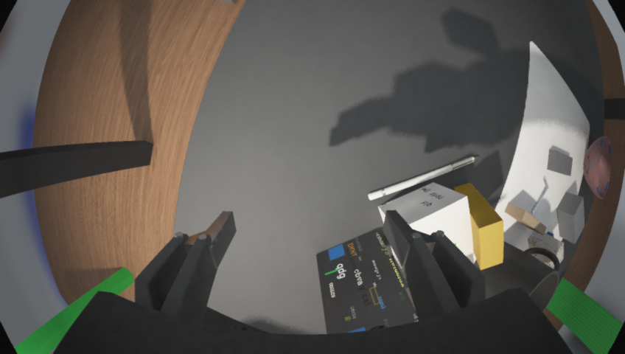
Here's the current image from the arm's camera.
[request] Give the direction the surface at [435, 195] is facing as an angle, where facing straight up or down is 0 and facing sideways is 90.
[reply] 90°
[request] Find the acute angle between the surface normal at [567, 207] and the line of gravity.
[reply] 90°
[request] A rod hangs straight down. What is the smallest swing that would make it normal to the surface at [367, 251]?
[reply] 71°
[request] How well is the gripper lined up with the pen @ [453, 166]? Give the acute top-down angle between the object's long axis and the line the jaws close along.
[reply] 19°
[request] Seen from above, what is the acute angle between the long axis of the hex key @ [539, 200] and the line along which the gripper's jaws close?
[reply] 46°
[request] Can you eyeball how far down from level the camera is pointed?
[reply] 81°
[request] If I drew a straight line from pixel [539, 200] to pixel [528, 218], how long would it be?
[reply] 84 millimetres
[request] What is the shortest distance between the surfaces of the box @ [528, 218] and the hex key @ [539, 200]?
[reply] 9 millimetres
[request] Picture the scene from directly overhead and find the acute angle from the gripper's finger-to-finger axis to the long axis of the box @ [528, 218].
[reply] 23°
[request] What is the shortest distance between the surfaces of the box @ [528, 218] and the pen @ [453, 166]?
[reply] 94 millimetres
